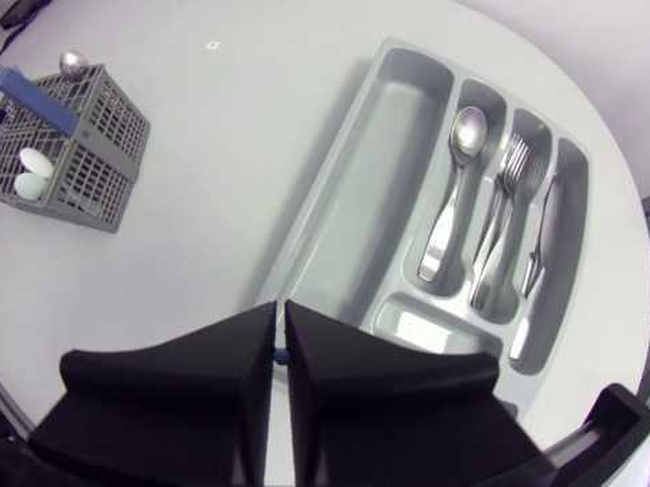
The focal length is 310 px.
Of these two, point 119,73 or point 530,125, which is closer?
point 530,125

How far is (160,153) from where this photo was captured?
0.305 m

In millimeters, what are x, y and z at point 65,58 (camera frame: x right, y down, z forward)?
(-236, -173, 170)

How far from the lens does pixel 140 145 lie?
0.286 metres

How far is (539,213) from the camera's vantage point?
29.3 centimetres

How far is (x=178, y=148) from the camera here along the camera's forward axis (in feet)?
1.006

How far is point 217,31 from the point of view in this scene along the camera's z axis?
344mm

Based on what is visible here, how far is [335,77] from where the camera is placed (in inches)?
12.83

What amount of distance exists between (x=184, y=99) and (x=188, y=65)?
0.062 metres

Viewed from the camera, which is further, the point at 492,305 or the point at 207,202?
the point at 207,202

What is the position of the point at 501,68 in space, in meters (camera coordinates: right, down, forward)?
(0.266, -0.244, 0.339)

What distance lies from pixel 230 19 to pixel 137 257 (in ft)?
1.180

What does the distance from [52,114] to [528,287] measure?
47.1 cm

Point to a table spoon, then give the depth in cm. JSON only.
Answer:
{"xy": [457, 190], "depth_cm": 29.6}

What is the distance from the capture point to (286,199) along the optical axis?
0.296 meters

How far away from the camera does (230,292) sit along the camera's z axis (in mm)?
279

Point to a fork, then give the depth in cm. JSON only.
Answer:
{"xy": [496, 230], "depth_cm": 28.6}

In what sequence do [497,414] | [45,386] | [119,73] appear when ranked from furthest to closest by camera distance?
[119,73] > [45,386] > [497,414]

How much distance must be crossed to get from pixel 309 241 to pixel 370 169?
3.80 inches
